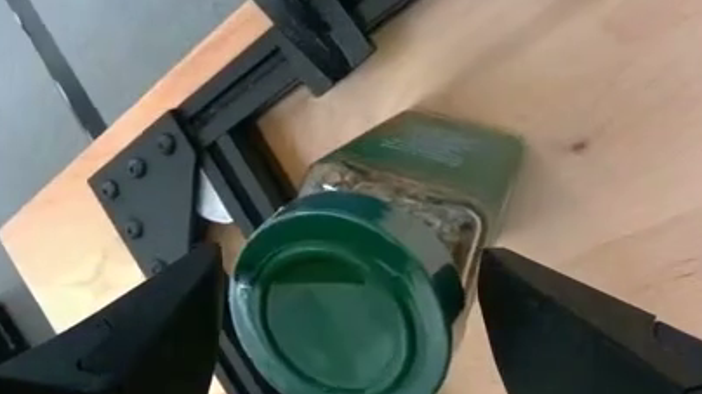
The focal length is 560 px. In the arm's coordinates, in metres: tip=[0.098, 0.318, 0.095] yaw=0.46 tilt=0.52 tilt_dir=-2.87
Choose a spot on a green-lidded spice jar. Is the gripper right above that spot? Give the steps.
Green-lidded spice jar: at (353, 285)
Spot straight below the gripper: (338, 273)
Error right in the image: about 0.008 m
Error up in the image: about 0.005 m (measured parallel to the ground, though from here the point appears below the landing spot)
Image right, in the arm's axes = (cos(yaw), sin(yaw)) = (cos(0.46), sin(0.46)) = (0.896, 0.444)
Image up, in the arm's axes = (-sin(yaw), cos(yaw)) = (-0.444, 0.896)
Move = error right * image right + error up * image up = 0.008 * (0.896, 0.444) + 0.005 * (-0.444, 0.896) = (0.005, 0.008) m
Goal = tip + move = (0.098, 0.318) + (0.005, 0.008) = (0.103, 0.326) m
Distance to move = sqrt(0.005^2 + 0.008^2) = 0.009 m
Lined up (within 0.02 m)? 0.009 < 0.02, so yes
